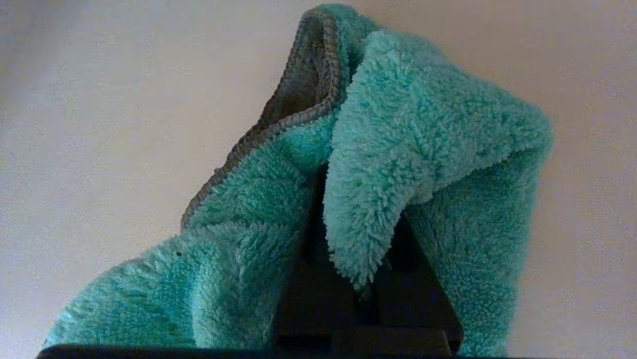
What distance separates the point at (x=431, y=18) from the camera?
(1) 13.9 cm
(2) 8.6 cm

(1)

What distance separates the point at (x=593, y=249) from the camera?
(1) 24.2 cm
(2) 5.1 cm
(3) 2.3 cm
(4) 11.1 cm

(4)

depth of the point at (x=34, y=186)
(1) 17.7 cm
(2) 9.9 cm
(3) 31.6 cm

(1)

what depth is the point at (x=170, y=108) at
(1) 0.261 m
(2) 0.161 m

(2)

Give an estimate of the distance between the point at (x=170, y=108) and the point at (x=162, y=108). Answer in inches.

0.2 in

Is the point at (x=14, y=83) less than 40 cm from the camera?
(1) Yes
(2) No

(1)

